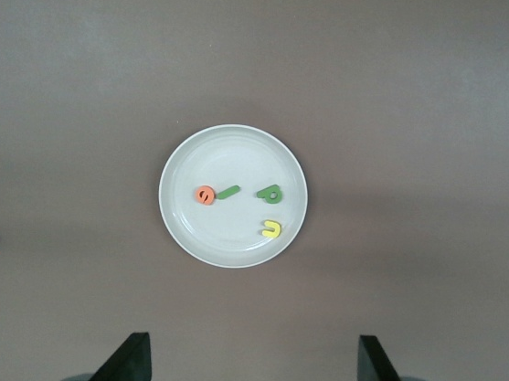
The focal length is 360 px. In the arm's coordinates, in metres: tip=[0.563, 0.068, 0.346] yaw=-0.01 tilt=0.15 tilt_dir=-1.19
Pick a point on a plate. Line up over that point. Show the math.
Plate: pixel (183, 235)
Spot straight below the gripper: (256, 196)
Error right in the image ~ -0.105 m
Error up in the image ~ -0.051 m
Image right, in the arm's axes = (cos(yaw), sin(yaw)) = (cos(-0.01), sin(-0.01)) = (1.000, -0.010)
Image up, in the arm's axes = (-sin(yaw), cos(yaw)) = (0.010, 1.000)
Move = error right * image right + error up * image up = -0.105 * (1.000, -0.010) + (-0.051) * (0.010, 1.000) = (-0.106, -0.050) m
New position = tip + move = (0.563, 0.068) + (-0.106, -0.050) = (0.457, 0.018) m
Distance to move = sqrt((-0.106)**2 + (-0.050)**2) = 0.117 m
Lined up before the move (within 0.02 m)? 0.117 >= 0.02, so no
